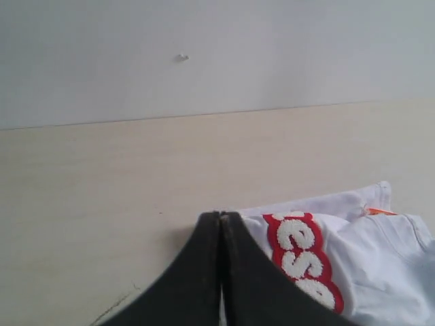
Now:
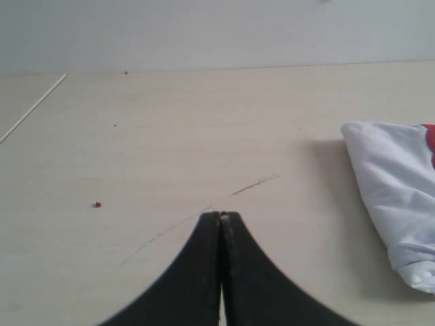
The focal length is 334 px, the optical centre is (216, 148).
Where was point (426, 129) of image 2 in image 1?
[268, 225]
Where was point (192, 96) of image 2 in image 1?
[36, 172]
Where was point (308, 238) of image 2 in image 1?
out of view
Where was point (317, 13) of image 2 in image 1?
[173, 74]
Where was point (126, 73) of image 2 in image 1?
out of view
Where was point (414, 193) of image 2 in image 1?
hidden
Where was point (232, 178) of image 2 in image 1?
[87, 303]
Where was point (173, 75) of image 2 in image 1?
[11, 135]
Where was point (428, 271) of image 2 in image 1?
out of view
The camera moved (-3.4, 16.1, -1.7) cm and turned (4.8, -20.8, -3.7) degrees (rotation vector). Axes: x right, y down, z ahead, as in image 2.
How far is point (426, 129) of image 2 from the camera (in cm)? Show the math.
Match in image 1: (268, 225)
Lens distortion: small
With the camera's turn undone = (268, 225) rotated by (-4.8, 20.8, 3.7) degrees = (402, 276)
Shift in y = 276 - 129 = 147 px
Pixels from centre = 276 - 148 = 128 px
Depth = (focal length * move down - pixels from centre * move ahead) / shift = (334 * 16.1 - 128 * (-1.7)) / 147 = (5377.4 - (-217.6)) / 147 = 5595 / 147 = 38.1 cm
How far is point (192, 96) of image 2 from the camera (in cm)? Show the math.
Match in image 1: (36, 172)
Lens distortion: small
With the camera's turn undone = (36, 172) rotated by (-4.8, 20.8, 3.7) degrees = (169, 189)
Shift in y = 189 - 96 = 93 px
Pixels from centre = 189 - 148 = 41 px
Depth = (focal length * move down - pixels from centre * move ahead) / shift = (334 * 16.1 - 41 * (-1.7)) / 93 = (5377.4 - (-69.7)) / 93 = 5447.1 / 93 = 58.6 cm
